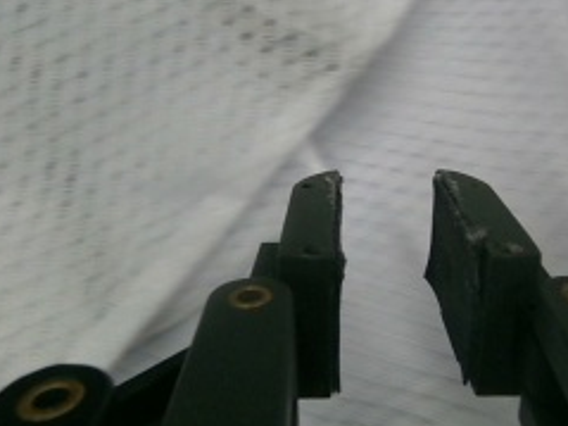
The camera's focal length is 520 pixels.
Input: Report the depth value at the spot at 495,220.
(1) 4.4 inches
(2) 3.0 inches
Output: (2)
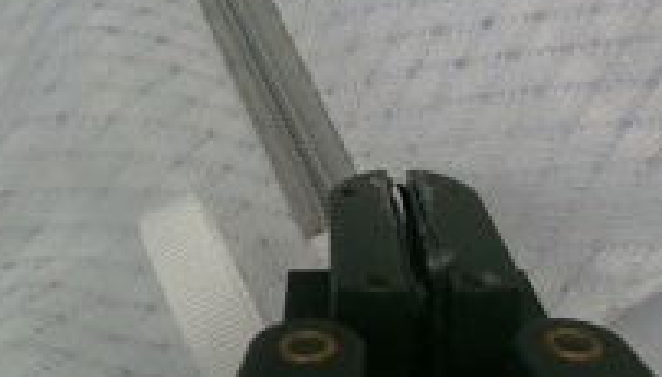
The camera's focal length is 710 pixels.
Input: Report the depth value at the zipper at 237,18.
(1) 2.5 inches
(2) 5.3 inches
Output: (2)
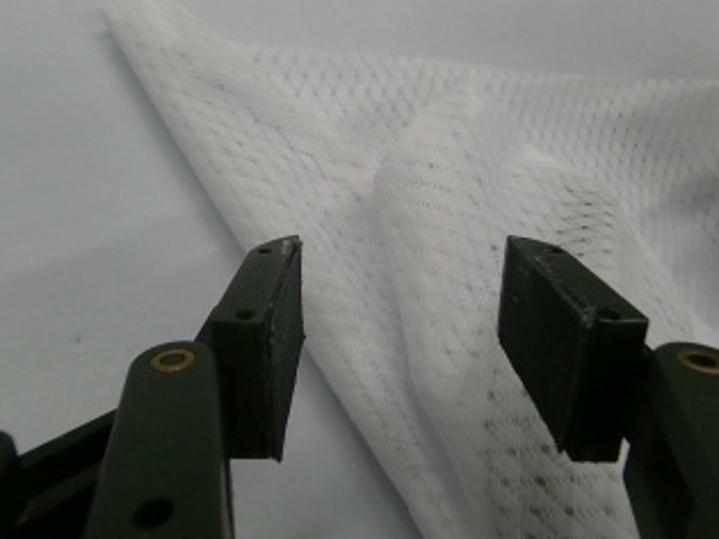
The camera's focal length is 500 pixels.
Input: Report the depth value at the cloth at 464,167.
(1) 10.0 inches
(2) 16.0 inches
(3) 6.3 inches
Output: (3)
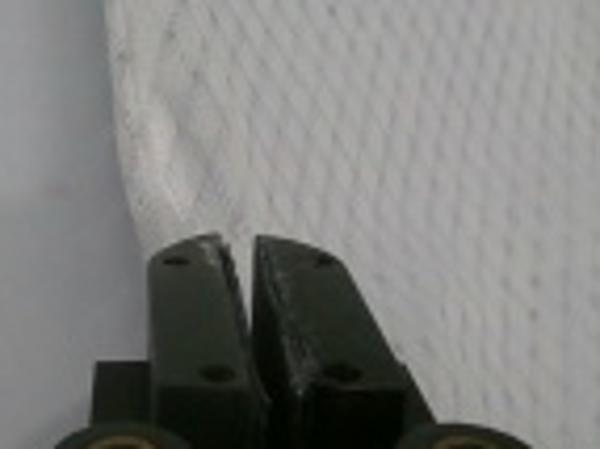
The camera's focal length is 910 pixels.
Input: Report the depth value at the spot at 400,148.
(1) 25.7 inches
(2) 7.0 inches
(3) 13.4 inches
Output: (2)
